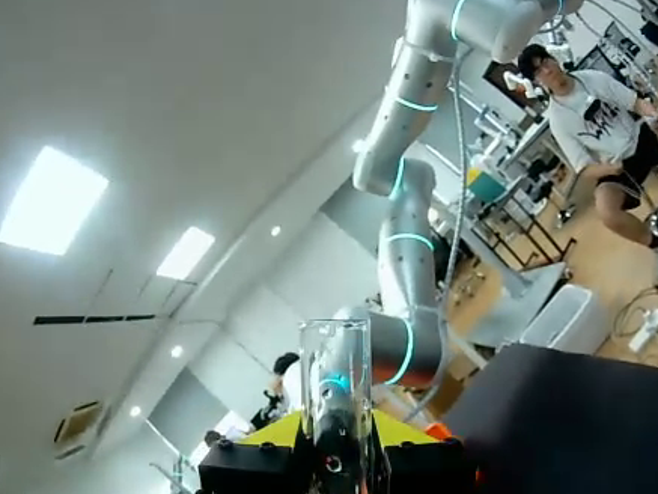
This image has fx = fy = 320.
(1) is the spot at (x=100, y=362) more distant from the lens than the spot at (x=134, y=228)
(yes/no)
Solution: Yes.
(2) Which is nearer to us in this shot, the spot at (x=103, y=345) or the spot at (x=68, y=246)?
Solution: The spot at (x=68, y=246).
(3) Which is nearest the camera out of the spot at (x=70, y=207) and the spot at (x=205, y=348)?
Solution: The spot at (x=70, y=207).
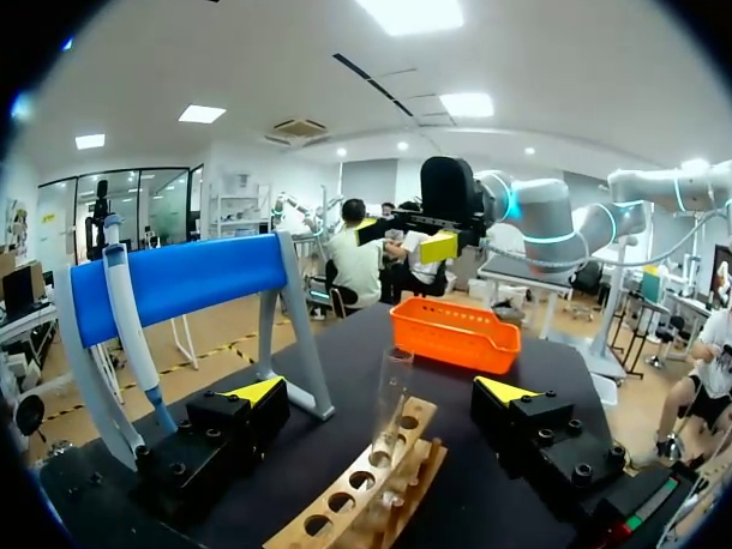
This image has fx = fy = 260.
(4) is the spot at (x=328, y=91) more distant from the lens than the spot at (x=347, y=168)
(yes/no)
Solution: No.
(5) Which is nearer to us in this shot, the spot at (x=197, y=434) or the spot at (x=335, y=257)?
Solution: The spot at (x=197, y=434).
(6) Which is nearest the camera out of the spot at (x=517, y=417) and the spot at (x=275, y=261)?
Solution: The spot at (x=517, y=417).
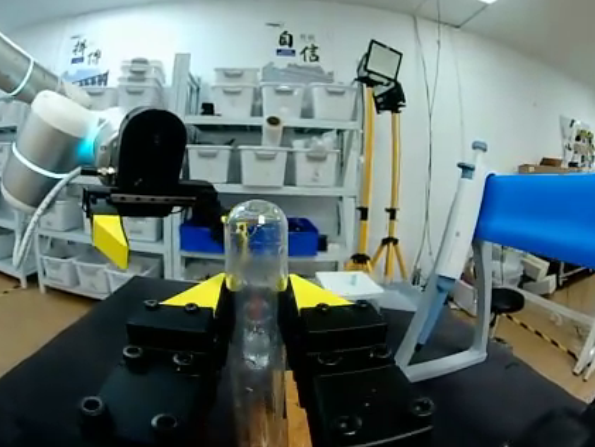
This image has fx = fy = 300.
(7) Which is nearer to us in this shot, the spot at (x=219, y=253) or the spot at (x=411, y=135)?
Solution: The spot at (x=219, y=253).
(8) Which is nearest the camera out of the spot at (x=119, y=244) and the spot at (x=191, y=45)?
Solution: The spot at (x=119, y=244).
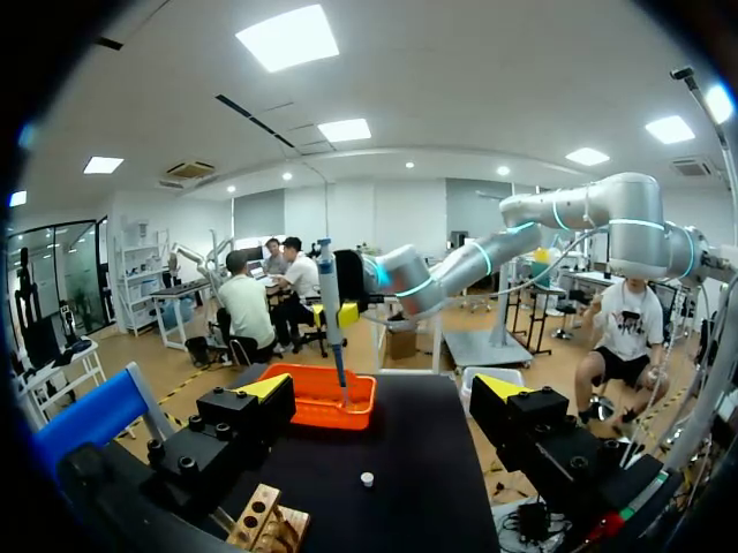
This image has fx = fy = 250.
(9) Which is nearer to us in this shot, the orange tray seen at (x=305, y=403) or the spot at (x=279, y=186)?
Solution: The orange tray seen at (x=305, y=403).
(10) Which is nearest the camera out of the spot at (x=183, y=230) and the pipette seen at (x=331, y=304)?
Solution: The pipette seen at (x=331, y=304).
